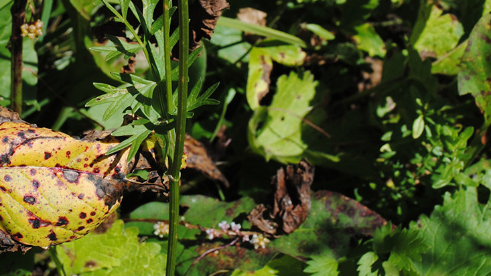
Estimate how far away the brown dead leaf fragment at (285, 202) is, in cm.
68.4
